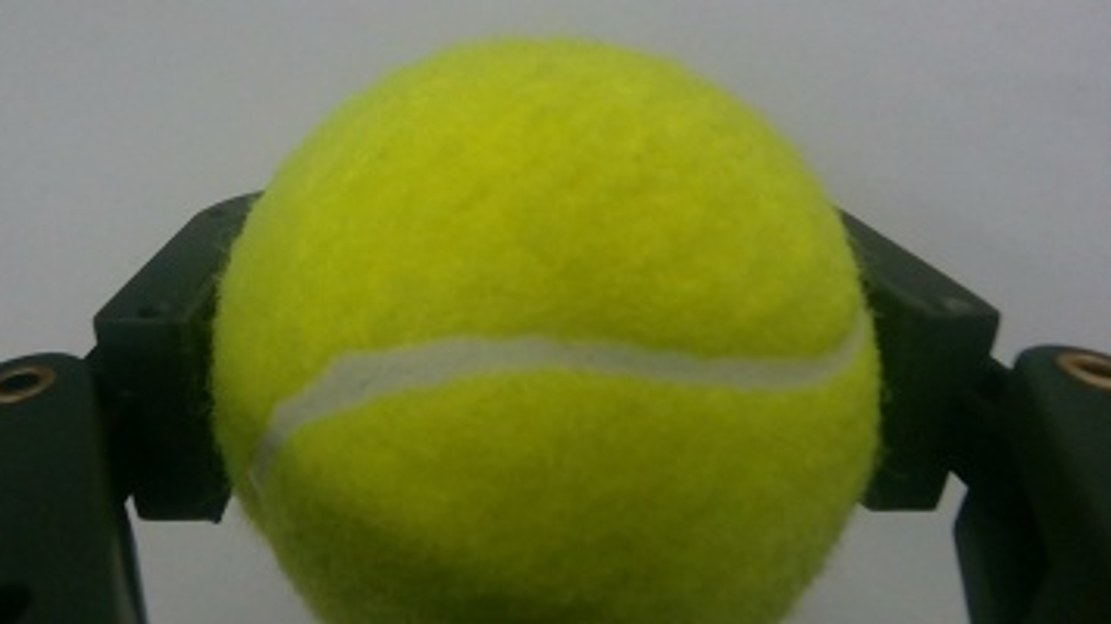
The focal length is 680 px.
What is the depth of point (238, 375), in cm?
6.6
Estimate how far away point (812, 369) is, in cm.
6.2
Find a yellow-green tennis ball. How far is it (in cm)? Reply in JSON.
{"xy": [544, 369], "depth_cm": 5.6}
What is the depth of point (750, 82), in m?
0.216
